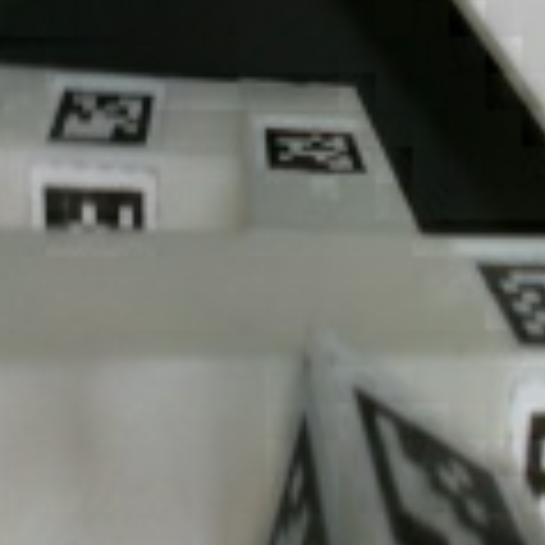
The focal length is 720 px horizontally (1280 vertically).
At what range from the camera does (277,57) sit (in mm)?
185

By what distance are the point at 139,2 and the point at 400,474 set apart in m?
0.12

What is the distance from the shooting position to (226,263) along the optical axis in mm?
110

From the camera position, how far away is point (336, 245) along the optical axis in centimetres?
11.8

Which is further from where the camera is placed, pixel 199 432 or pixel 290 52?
pixel 290 52

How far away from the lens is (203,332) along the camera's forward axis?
9.6 cm

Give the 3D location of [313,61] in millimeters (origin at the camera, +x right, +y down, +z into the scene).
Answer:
(11, -31, 186)

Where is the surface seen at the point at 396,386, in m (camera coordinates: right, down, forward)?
(0.016, 0.008, 0.090)

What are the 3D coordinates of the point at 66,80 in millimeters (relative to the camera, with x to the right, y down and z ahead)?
(-49, -26, 180)

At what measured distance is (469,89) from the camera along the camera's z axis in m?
0.19

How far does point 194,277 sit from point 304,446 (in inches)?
1.23

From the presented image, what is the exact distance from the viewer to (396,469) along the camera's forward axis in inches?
2.96

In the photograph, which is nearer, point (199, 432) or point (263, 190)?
point (199, 432)

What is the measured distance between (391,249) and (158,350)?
0.04m

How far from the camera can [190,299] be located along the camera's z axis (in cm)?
10.2

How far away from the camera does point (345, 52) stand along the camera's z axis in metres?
0.19

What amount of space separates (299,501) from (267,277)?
0.105 feet

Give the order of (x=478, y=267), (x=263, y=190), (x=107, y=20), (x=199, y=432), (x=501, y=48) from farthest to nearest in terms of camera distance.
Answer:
(x=107, y=20) > (x=501, y=48) > (x=263, y=190) > (x=478, y=267) > (x=199, y=432)

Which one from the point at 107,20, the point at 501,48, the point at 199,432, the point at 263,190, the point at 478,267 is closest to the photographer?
the point at 199,432

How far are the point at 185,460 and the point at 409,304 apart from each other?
0.04 meters

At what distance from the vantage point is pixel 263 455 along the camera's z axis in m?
0.09

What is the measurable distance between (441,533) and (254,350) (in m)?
0.03
